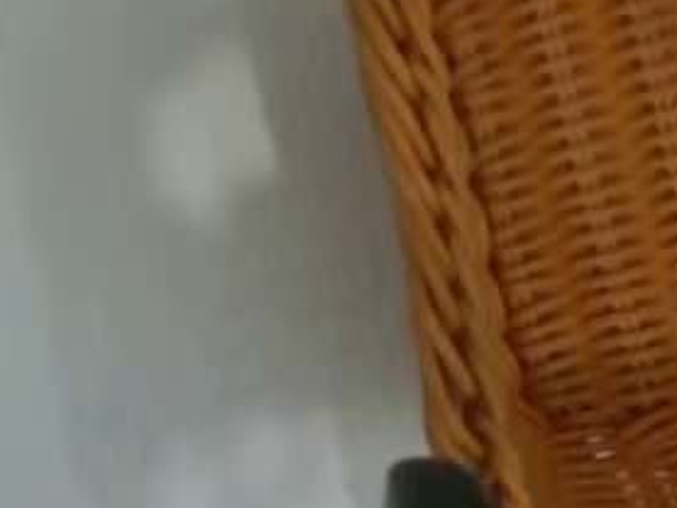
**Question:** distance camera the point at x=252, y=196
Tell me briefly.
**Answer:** Depth: 0.380 m.

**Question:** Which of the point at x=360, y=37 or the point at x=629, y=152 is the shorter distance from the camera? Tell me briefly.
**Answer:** The point at x=360, y=37, I think.

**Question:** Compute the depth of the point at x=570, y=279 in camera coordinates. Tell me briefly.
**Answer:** 0.382 m, roughly.

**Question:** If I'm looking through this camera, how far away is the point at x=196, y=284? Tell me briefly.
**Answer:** Roughly 0.380 m from the viewpoint.

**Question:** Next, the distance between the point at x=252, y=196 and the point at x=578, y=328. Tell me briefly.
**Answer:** My estimate is 0.088 m.

